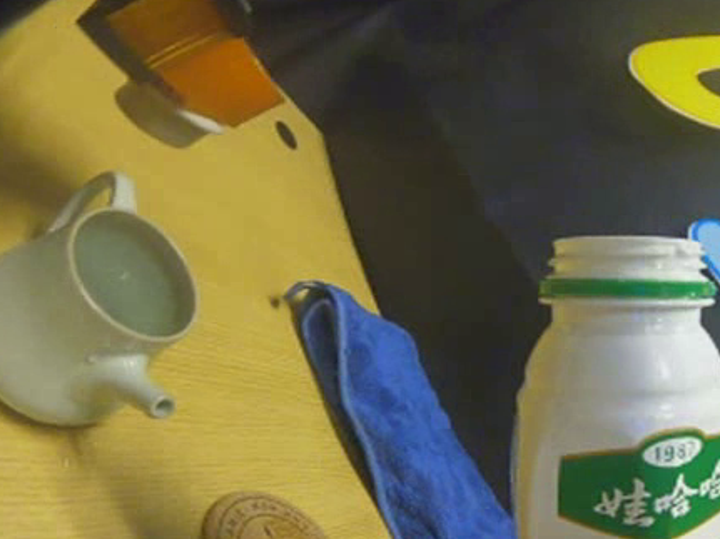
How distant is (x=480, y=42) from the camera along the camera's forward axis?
66.4 centimetres

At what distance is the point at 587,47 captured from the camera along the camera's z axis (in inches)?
22.96

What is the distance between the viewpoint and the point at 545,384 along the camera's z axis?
10.0 centimetres

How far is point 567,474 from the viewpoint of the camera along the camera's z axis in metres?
0.089

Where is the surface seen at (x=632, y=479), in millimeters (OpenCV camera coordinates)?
(52, 47, 80)

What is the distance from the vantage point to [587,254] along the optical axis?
3.95 inches

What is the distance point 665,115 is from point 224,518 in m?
0.610

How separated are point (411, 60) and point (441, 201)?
0.991ft

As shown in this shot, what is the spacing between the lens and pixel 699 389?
84mm

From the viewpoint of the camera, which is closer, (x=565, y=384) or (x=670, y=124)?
(x=565, y=384)

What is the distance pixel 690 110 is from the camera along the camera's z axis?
48.8 centimetres

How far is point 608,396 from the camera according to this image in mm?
88

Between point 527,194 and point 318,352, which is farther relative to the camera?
point 527,194

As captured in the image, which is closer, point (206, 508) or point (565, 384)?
point (565, 384)

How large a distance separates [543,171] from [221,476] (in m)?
0.495

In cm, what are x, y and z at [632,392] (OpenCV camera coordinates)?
(5.3, 2.7, 8.6)
